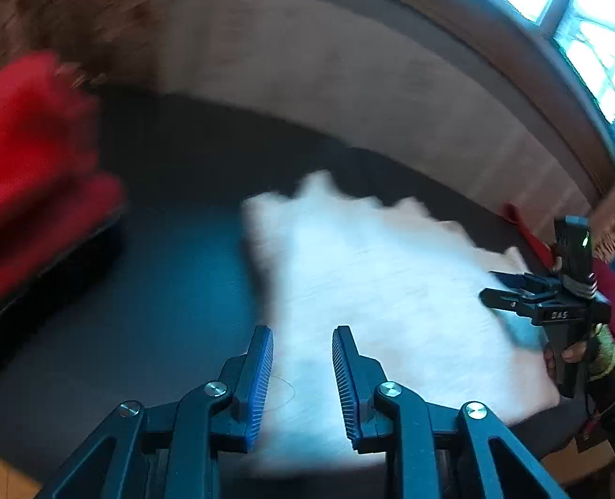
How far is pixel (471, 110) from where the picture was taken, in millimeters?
507 mm.
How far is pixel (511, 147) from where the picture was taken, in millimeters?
554 mm.
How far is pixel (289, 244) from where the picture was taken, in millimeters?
228 mm.
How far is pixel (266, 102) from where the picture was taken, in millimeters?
499 mm.
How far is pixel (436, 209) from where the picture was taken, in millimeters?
447 mm.
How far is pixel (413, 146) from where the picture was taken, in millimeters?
572 mm.
